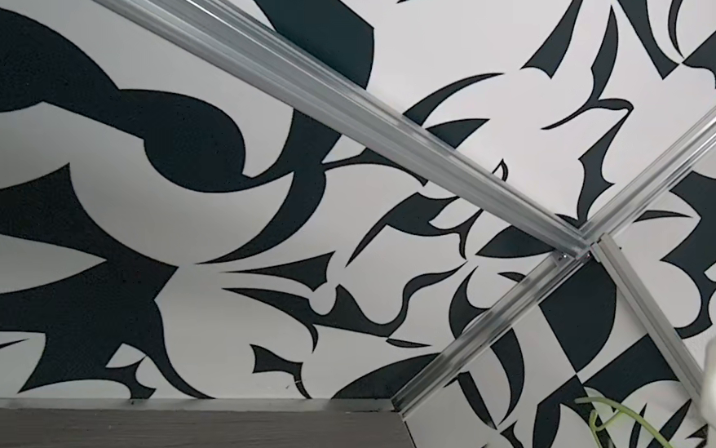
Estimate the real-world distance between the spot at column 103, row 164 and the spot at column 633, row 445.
approx 26.7 in
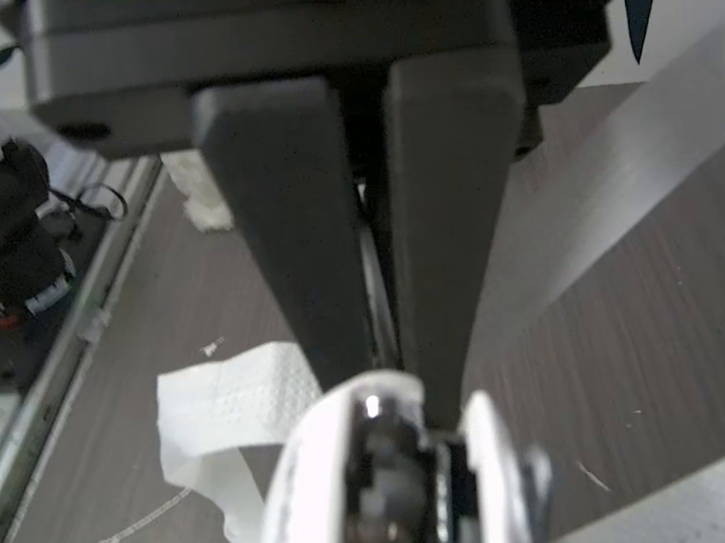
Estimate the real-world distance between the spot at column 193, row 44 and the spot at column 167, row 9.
approx 0.2 in
